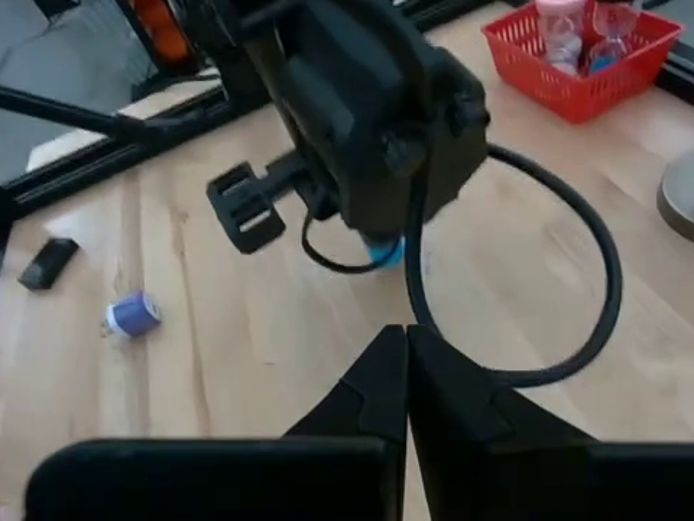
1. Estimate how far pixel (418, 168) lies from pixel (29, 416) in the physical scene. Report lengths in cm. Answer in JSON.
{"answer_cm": 41.7}
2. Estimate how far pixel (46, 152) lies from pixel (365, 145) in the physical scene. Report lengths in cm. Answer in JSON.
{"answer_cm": 73.9}
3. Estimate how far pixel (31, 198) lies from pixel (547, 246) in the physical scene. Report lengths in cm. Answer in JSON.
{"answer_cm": 62.9}
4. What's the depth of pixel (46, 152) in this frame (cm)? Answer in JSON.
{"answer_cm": 72.4}
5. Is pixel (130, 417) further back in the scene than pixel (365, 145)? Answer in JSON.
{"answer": true}
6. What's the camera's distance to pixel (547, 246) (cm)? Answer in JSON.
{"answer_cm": 36.6}
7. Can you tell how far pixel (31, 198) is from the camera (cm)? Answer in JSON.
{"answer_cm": 62.0}
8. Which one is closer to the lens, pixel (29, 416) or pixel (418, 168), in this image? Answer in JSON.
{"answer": "pixel (418, 168)"}
